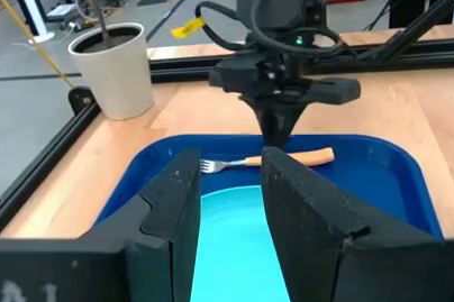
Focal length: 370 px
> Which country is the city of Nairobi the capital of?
Nairobi is the capital of Kenya.
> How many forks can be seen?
Just one.
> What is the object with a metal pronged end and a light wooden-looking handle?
It is a fork.
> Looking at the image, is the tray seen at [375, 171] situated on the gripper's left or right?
right
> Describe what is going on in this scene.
A wooden tabletop holds a dark blue tray with a turquoise dish and a fork in it. A black robot gripper reaches down over the fork from the far side, while the dark jaws of another gripper are in the foreground. A whitish cup-shaped container stands near the back left.
